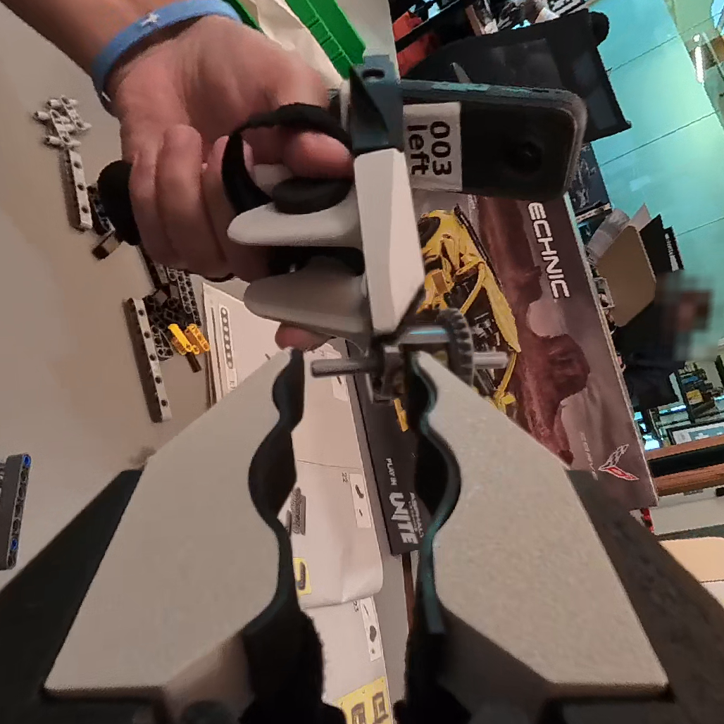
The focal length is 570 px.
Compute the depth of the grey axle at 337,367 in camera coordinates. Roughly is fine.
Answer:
Estimated at 15 centimetres.
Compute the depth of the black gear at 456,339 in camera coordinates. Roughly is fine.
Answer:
Estimated at 15 centimetres.
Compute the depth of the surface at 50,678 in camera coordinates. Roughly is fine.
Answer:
Estimated at 6 centimetres.
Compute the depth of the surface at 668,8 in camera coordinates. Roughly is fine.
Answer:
Estimated at 523 centimetres.
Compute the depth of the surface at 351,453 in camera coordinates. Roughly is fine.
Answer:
Estimated at 57 centimetres.
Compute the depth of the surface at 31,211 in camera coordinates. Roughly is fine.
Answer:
Estimated at 36 centimetres.
